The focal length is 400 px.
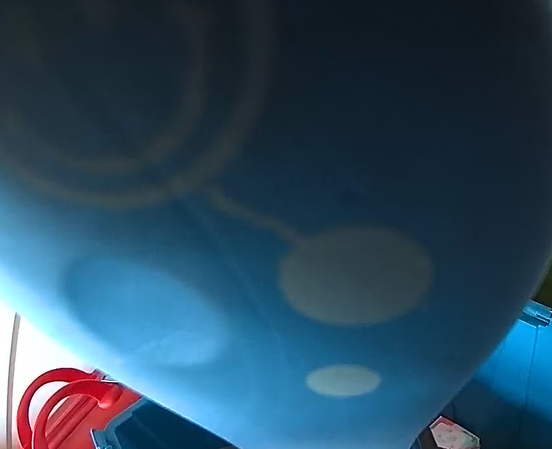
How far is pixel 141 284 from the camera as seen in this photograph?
0.052m

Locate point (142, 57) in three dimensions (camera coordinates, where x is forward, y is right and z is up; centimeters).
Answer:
(3.8, -1.4, 1.8)

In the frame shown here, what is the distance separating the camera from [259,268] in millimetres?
49

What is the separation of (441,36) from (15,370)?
0.678 metres

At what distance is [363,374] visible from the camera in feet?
0.190

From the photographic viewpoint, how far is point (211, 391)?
0.207 feet

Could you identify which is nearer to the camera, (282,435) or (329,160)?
(329,160)

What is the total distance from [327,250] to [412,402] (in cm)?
3.7

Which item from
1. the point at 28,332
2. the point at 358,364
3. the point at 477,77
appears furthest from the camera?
the point at 28,332

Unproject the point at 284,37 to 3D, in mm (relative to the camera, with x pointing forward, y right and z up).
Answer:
(37, 0, 19)

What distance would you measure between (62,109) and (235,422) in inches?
2.42

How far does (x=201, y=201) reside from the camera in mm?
45

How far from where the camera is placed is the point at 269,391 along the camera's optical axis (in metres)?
0.062

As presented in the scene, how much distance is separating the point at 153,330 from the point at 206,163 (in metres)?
0.028

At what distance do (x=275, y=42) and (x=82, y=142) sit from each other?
0.024 metres

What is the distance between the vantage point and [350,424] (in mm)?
67

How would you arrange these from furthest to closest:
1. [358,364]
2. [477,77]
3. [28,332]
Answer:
[28,332] > [358,364] > [477,77]

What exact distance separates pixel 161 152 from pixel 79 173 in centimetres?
1.1

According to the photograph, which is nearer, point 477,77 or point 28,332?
point 477,77

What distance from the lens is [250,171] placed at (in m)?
0.043

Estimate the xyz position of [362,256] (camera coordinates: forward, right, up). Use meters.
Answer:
(0.047, 0.010, -0.004)

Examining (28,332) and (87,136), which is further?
(28,332)

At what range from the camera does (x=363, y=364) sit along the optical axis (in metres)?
0.056
